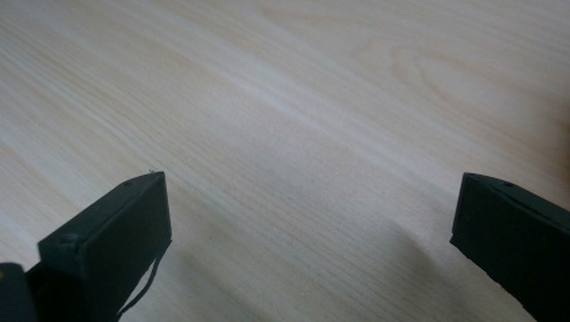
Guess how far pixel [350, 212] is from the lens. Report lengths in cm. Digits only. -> 11
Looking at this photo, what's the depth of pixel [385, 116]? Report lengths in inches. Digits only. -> 5
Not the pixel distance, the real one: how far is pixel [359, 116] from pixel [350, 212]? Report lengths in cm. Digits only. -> 5
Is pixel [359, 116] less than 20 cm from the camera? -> yep
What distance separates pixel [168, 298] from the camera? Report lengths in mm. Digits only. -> 99
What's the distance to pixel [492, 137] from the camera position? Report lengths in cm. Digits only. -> 13
